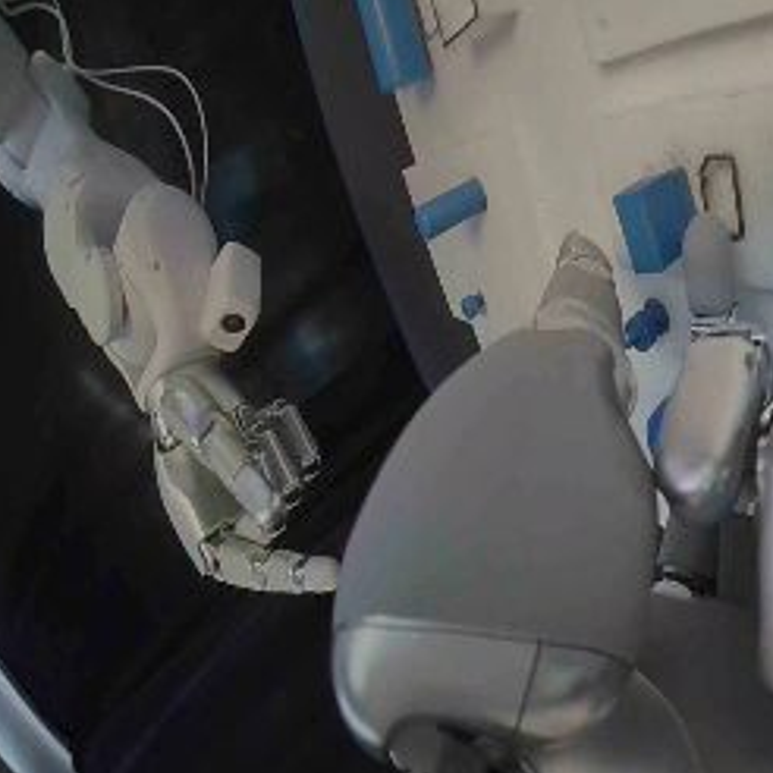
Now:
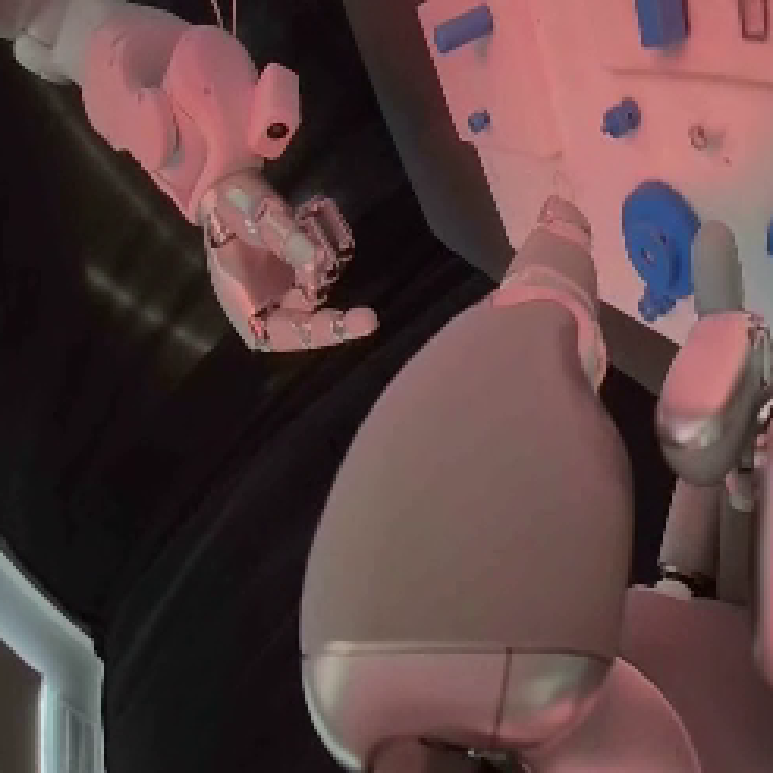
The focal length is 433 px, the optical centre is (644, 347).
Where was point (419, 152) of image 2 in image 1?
[412, 322]
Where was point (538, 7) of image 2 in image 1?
[539, 189]
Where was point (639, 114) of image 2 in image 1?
[670, 323]
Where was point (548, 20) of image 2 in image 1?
[551, 205]
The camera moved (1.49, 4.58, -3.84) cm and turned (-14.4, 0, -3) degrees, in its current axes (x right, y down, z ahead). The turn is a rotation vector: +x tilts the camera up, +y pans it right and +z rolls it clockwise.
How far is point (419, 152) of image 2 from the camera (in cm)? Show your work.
Same point in image 1: (412, 322)
Lens distortion: too large to triangulate
Depth ≈ 50.5 cm
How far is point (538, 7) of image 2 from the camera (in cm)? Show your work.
Same point in image 1: (539, 189)
Lens distortion: too large to triangulate
Depth ≈ 21.7 cm
